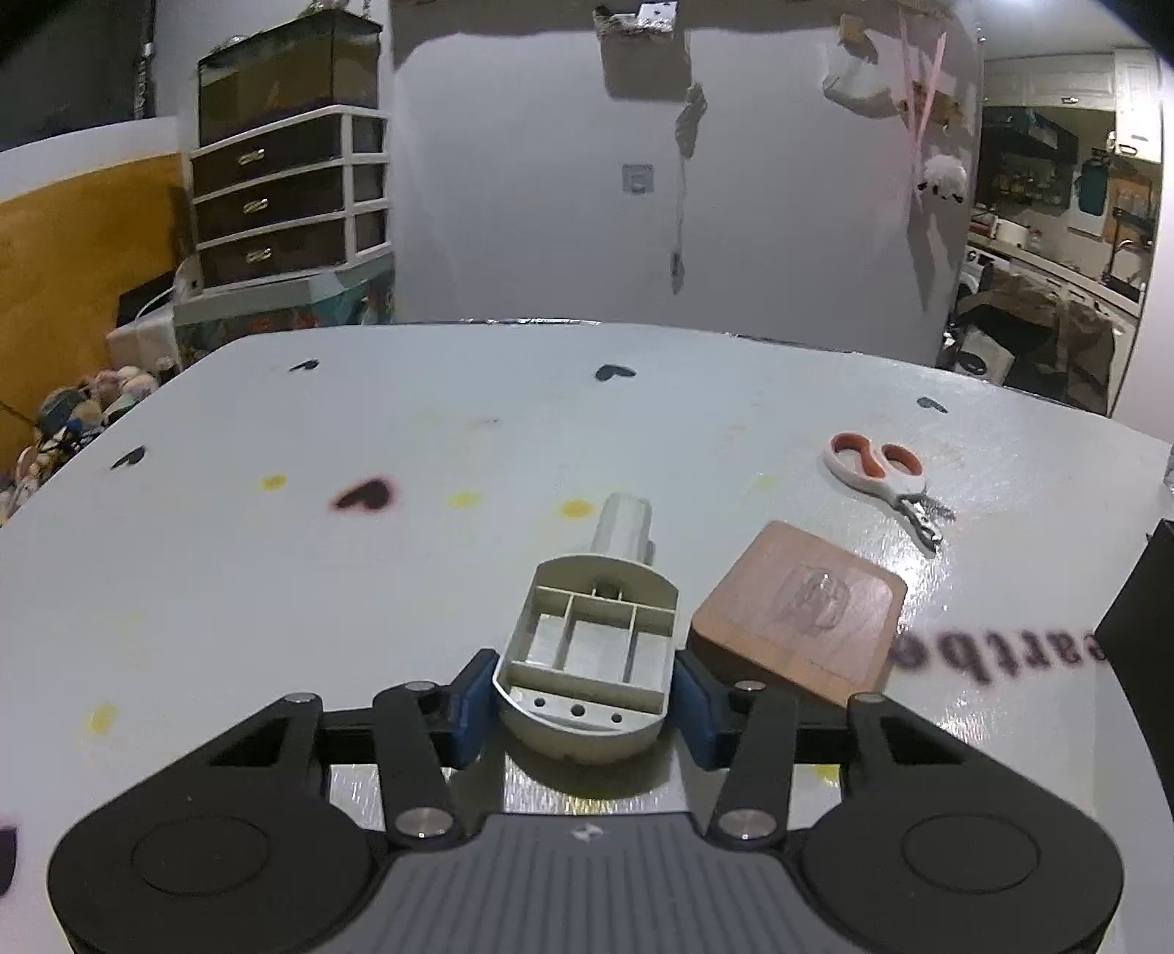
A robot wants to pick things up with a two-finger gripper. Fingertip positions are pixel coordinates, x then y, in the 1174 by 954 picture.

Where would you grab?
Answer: [[808, 455], [937, 494]]

